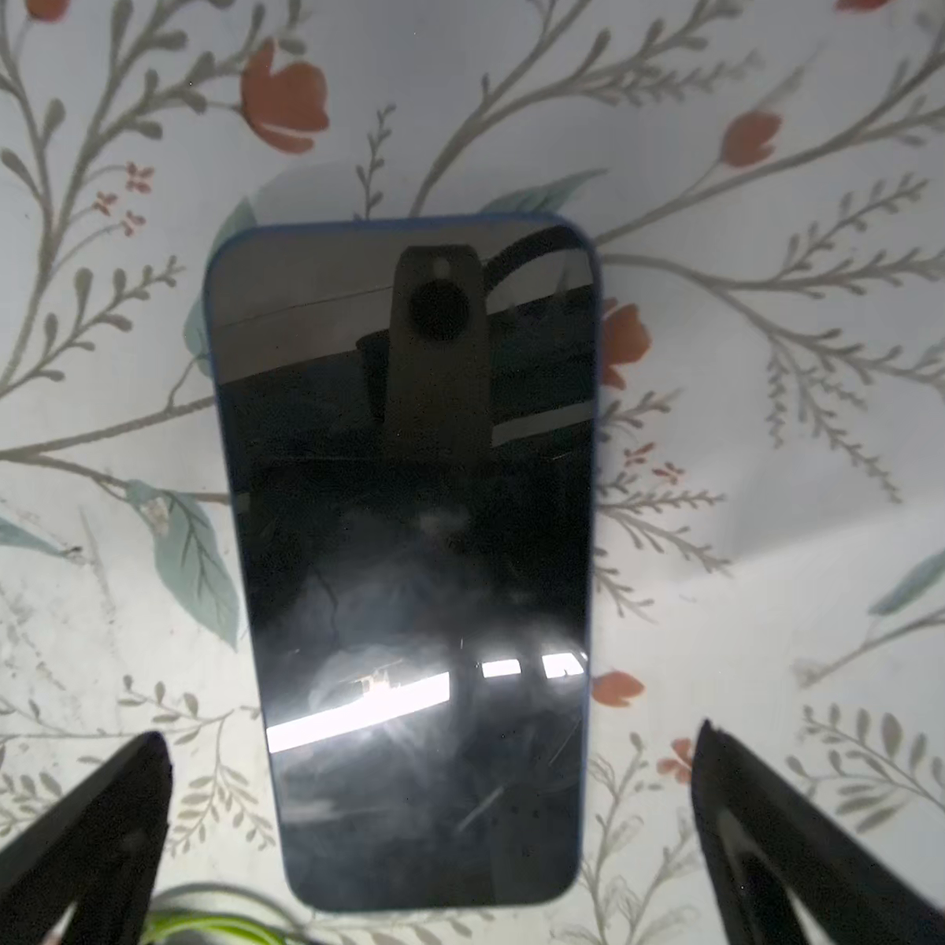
<question>How far are the gripper fingertips from the black phone near [404, 342]? Tell me briefly.</question>
<answer>I'd put it at 7.3 cm.</answer>
